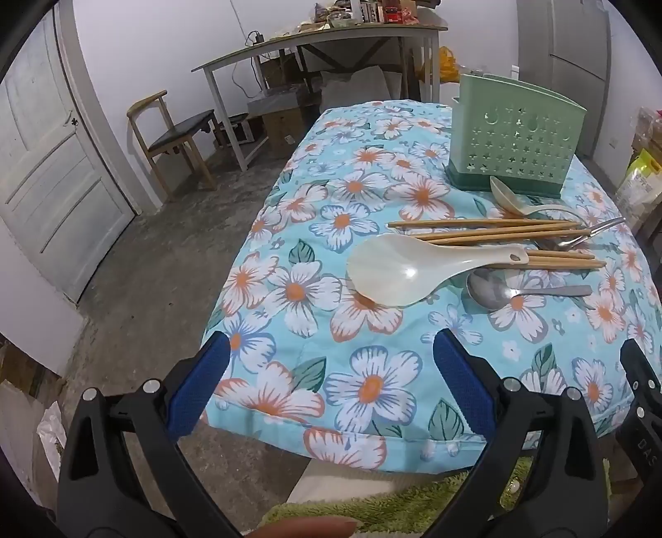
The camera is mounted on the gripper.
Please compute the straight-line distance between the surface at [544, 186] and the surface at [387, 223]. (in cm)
The distance is about 24.3 cm.
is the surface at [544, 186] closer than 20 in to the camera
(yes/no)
yes
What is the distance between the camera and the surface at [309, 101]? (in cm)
Maybe 125.3 cm.
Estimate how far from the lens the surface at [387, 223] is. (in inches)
It's roughly 9.5 in from the lens.
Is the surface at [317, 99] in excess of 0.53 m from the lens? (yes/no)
yes
